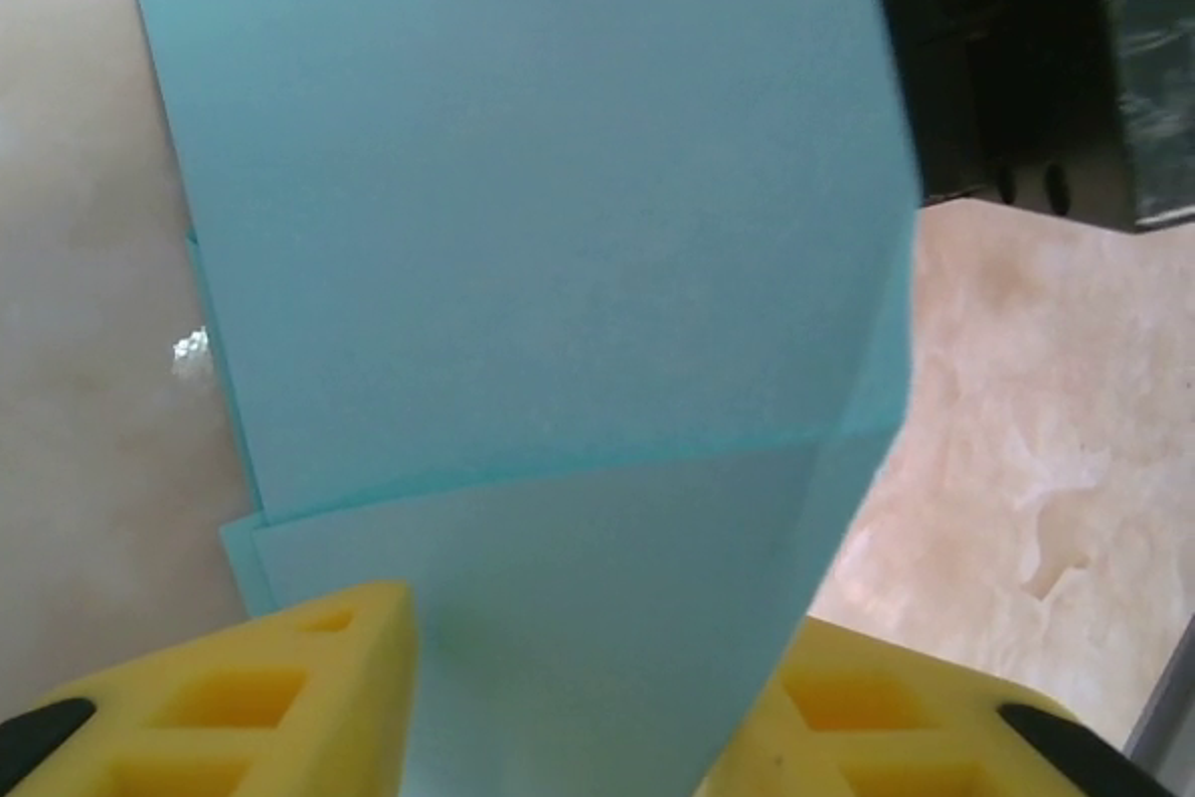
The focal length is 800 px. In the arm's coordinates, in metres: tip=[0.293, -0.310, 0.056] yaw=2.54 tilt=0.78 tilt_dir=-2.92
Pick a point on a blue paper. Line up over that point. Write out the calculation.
Blue paper: at (540, 133)
Where the gripper would land: (402, 562)
Offset right in the image ≈ -0.006 m, after correcting for the viewing angle (in raw pixels, the point is right of the landing spot)
Offset up in the image ≈ 0.055 m
Image right, in the arm's axes = (cos(yaw), sin(yaw)) = (cos(2.54), sin(2.54)) = (-0.824, 0.566)
Image up, in the arm's axes = (-sin(yaw), cos(yaw)) = (-0.566, -0.824)
Move = offset right * image right + offset up * image up = -0.006 * (-0.824, 0.566) + 0.055 * (-0.566, -0.824) = (-0.026, -0.049) m
Target = tip + move = (0.293, -0.310) + (-0.026, -0.049) = (0.267, -0.359) m
Length of the move = sqrt((-0.026)^2 + (-0.049)^2) = 0.055 m
Already lined up (within 0.02 m)? 0.055 >= 0.02, so no
